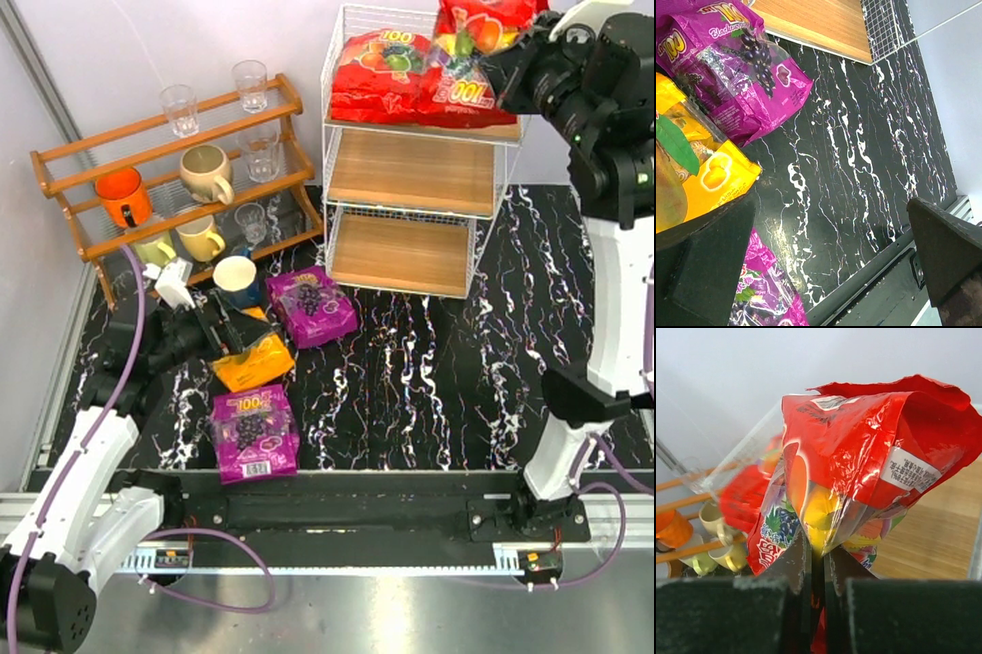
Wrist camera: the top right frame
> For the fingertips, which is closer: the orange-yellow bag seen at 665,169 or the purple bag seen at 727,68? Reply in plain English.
Looking at the orange-yellow bag seen at 665,169 and the purple bag seen at 727,68, the one closer to the robot's fingers is the orange-yellow bag.
